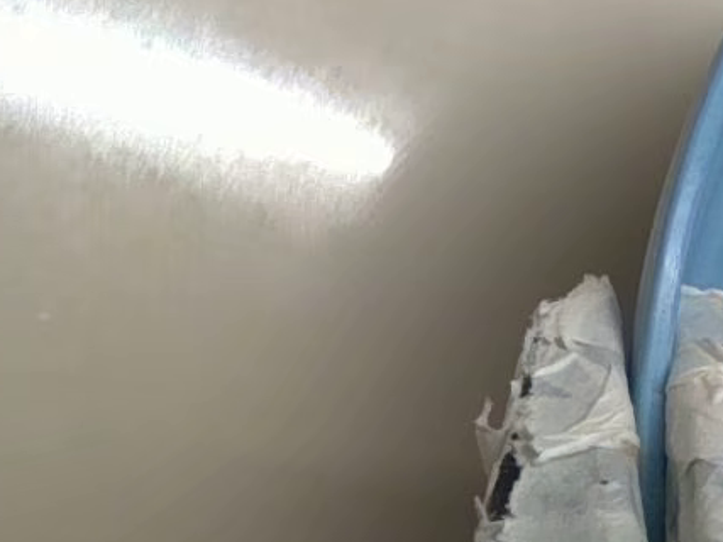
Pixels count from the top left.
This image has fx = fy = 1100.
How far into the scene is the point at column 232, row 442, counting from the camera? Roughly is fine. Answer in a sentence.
It's 188 mm away.
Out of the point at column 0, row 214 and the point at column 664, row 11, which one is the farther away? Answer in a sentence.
It's the point at column 664, row 11.
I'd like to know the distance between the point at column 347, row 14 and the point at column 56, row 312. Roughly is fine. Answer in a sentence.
It comes to 70 mm.
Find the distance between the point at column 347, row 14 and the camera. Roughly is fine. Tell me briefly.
About 199 mm.
